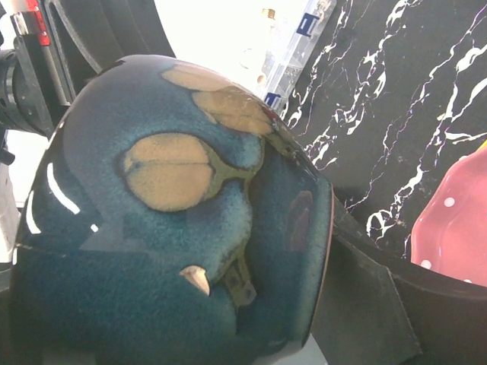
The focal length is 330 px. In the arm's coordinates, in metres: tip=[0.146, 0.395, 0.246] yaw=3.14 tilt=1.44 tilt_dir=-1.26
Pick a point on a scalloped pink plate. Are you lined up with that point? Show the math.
Scalloped pink plate: pixel (479, 237)
Spot straight below the gripper: (464, 249)
Gap right in the picture ≈ 0.010 m
Gap up in the picture ≈ 0.006 m
Picture right, in the arm's axes = (cos(yaw), sin(yaw)) = (cos(3.14), sin(3.14)) = (-1.000, 0.002)
Picture up, in the arm's axes = (-sin(yaw), cos(yaw)) = (-0.002, -1.000)
Move = gap right × picture right + gap up × picture up = 0.010 × (-1.000, 0.002) + 0.006 × (-0.002, -1.000) = (-0.010, -0.006) m
Goal = tip + move = (0.146, 0.395) + (-0.010, -0.006) = (0.136, 0.389) m
Distance to move = √((-0.010)² + (-0.006)²) = 0.012 m
Lined up (within 0.02 m)? 0.012 < 0.02, so yes
